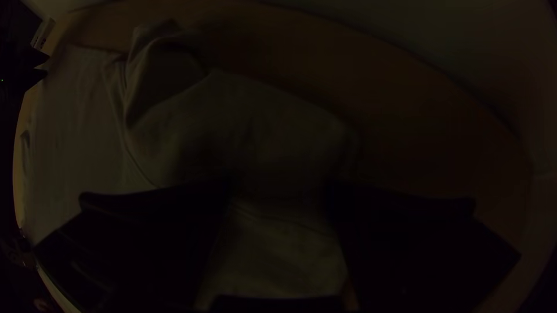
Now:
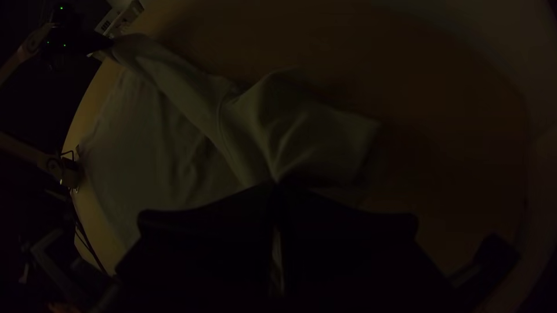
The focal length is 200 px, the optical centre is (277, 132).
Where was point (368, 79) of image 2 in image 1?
[275, 274]
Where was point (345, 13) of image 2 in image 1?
[244, 52]
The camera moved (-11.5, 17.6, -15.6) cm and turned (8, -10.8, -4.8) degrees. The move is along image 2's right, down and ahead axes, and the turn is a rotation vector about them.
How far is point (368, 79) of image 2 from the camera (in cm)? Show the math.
Match in image 1: (275, 274)
Lens distortion: too large to triangulate
Depth ≈ 24.4 cm
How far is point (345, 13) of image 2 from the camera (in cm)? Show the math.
Match in image 1: (244, 52)
Lens distortion: too large to triangulate
Depth ≈ 29.6 cm
